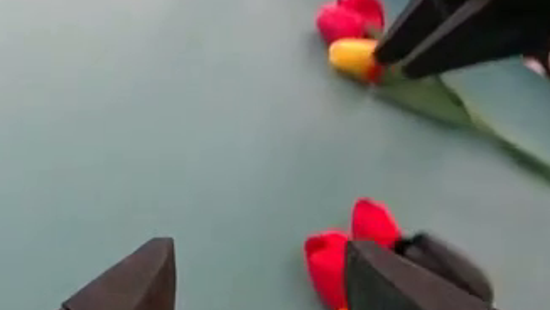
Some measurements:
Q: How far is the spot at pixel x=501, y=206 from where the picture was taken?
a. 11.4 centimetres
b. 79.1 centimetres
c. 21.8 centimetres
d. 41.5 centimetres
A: d.
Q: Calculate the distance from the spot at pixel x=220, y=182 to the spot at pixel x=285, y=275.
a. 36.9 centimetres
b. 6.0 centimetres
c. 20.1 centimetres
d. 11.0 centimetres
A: b.
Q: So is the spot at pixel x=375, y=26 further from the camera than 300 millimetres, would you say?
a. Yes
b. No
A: a.
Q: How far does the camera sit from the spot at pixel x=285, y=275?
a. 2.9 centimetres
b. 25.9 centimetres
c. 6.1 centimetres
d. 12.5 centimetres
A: b.
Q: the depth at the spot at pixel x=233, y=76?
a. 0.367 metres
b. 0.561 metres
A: a.
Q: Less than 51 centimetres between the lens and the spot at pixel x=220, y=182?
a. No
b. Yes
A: b.
